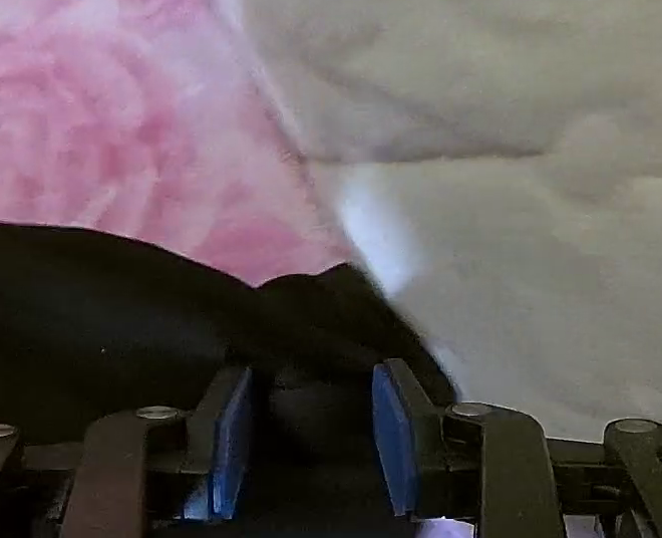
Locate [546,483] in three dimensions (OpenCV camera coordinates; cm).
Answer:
(2.4, 2.4, 7.9)

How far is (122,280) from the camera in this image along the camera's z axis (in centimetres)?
16.4

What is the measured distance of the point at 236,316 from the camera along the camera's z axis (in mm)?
163

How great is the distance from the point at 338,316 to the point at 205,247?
49mm

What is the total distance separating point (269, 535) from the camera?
0.150 meters

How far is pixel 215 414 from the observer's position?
4.04 inches

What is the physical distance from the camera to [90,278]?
0.536ft

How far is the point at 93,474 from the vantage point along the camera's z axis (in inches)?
3.09

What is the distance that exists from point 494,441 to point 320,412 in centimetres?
7.2

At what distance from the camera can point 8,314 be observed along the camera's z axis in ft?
0.535

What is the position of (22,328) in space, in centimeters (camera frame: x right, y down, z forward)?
(-7.2, 1.5, 16.3)

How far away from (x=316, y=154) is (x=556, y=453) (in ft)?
0.507

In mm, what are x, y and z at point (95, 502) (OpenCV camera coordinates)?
(-24, 25, 73)

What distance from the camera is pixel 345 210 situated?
220mm

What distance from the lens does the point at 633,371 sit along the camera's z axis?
148mm
